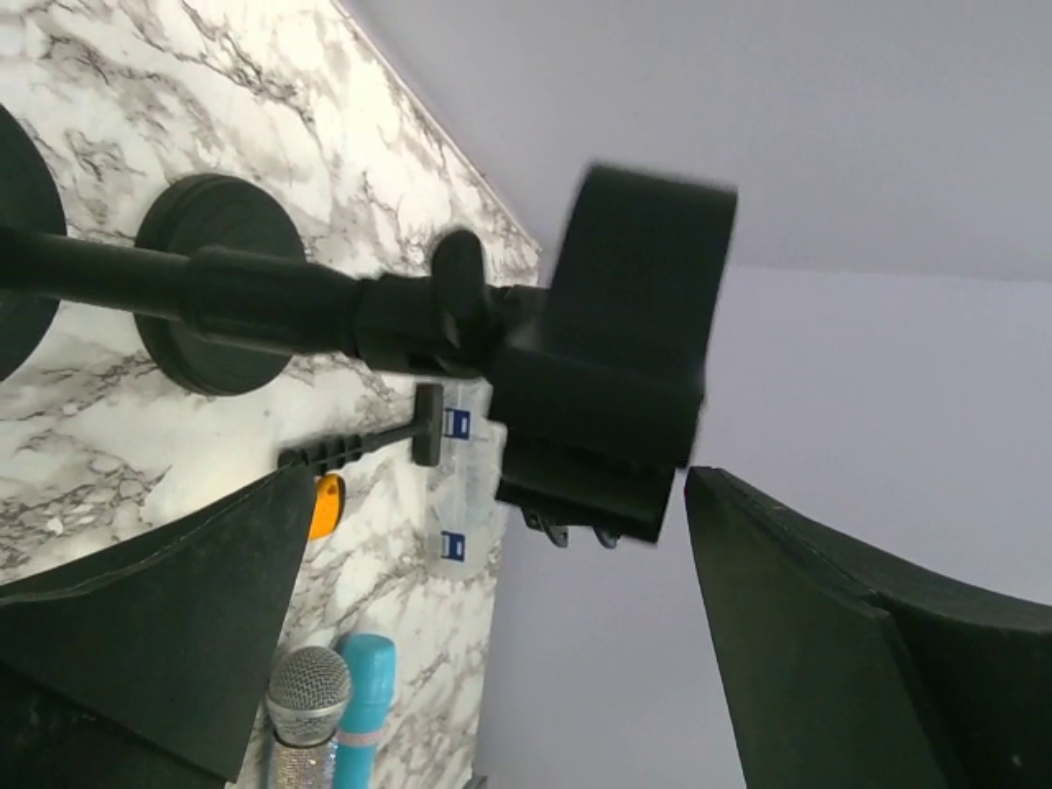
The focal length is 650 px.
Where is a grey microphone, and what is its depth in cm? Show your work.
Pixel: (308, 691)
Opposite edges: (270, 717), (341, 717)
Span in the image = 341 - 270 = 71 px
Physical span ≈ 4.1 cm
Distance = focal length × physical span / span in the image = 650 × 4.1 / 71 = 37.5 cm
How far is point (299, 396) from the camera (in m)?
0.402
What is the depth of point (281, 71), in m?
0.350
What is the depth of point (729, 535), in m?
0.118
